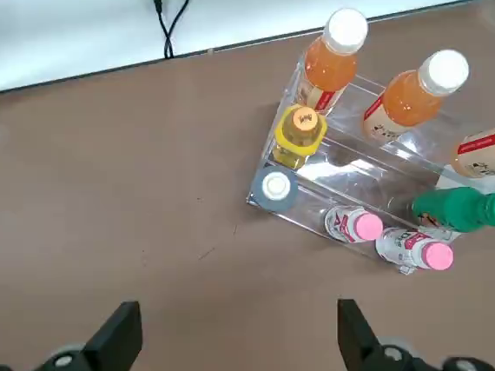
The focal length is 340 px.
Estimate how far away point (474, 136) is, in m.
0.458
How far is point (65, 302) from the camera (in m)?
0.678
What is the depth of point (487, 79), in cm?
69.8
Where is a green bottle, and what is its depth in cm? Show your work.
Pixel: (461, 209)
Edges: (471, 188), (471, 230)
Size in the image = 230 - 188 = 42 px
True size ≈ 5.8 cm
Depth = focal length · true size / size in the image = 340 · 5.8 / 42 = 47.0 cm
